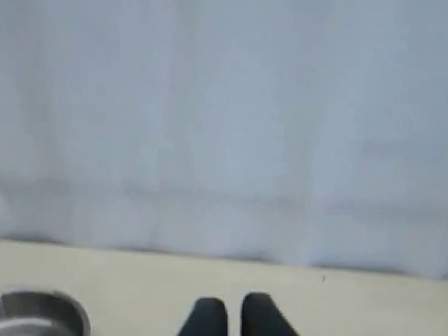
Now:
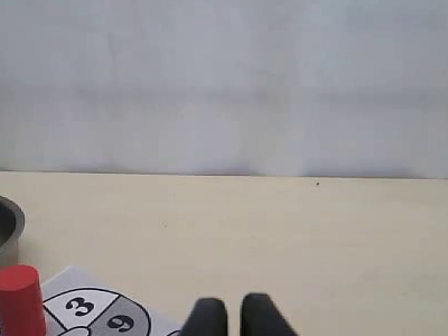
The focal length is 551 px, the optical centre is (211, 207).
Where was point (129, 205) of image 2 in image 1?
[168, 292]
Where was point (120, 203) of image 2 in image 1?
[161, 289]
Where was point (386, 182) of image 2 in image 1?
[385, 276]
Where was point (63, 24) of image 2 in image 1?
[123, 143]
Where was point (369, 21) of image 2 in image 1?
[378, 158]
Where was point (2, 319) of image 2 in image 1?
out of view
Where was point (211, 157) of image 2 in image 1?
[237, 245]
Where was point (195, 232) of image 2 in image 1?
hidden
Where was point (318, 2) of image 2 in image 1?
[336, 141]
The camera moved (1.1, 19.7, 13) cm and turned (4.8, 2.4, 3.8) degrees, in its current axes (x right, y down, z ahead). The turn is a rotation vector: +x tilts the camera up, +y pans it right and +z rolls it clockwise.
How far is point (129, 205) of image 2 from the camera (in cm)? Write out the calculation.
Same point in image 1: (168, 292)
Lens distortion: small
Corrected for the turn = (168, 292) rotated by (-4.8, -2.4, -3.8) degrees = (151, 344)
Shift in y = 344 - 205 = 139 px
Pixels from centre = 344 - 207 = 137 px
Depth = (focal length × move down - pixels from centre × move ahead) / shift = (551 × 19.7 - 137 × 13) / 139 = (10854.7 - 1781) / 139 = 9073.7 / 139 = 65.3 cm
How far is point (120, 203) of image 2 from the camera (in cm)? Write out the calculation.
Same point in image 1: (161, 289)
Lens distortion: small
Corrected for the turn = (161, 289) rotated by (-4.8, -2.4, -3.8) degrees = (144, 341)
Shift in y = 341 - 203 = 138 px
Pixels from centre = 341 - 207 = 134 px
Depth = (focal length × move down - pixels from centre × move ahead) / shift = (551 × 19.7 - 134 × 13) / 138 = (10854.7 - 1742) / 138 = 9112.7 / 138 = 66.0 cm
